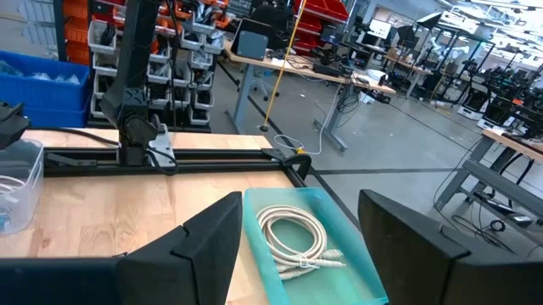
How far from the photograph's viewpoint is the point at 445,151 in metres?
4.09

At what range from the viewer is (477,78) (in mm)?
5251

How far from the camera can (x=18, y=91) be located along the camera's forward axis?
1621 millimetres

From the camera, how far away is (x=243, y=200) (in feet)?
1.73

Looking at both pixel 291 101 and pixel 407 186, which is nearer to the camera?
pixel 407 186

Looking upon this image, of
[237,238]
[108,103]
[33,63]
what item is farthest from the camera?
[33,63]

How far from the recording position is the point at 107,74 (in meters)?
1.87

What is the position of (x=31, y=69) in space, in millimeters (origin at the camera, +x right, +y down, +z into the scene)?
(-1653, -579, 1851)

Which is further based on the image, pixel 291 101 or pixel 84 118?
pixel 291 101

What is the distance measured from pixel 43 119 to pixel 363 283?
83.52 inches

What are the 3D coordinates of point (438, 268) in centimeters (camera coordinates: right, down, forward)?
(3.8, 2.6, 6.1)

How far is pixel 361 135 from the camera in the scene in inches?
144.20

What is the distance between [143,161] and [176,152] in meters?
0.08

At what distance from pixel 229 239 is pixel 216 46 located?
2.13 m

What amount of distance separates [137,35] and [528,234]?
3.00 m

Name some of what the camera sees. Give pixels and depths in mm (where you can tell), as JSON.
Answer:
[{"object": "teal tray", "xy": [344, 271], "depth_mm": 501}, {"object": "coiled cream cable", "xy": [292, 233]}]

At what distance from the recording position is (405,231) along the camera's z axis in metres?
0.07

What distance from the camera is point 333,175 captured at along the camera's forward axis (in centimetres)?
254.2
